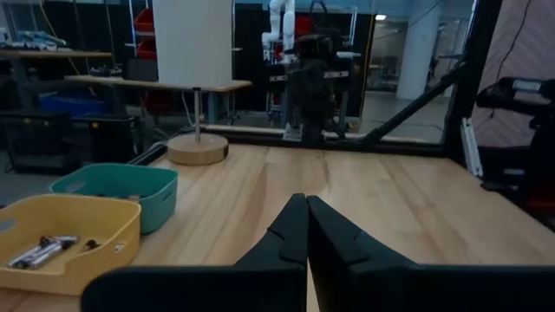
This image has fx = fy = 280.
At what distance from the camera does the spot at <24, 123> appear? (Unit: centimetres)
223.7cm.
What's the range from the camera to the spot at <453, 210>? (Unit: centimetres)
47.9cm.
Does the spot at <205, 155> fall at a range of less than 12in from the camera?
No.
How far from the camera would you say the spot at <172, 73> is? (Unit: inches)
21.7in.
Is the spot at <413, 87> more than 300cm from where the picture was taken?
Yes.
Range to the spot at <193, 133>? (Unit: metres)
0.724m.
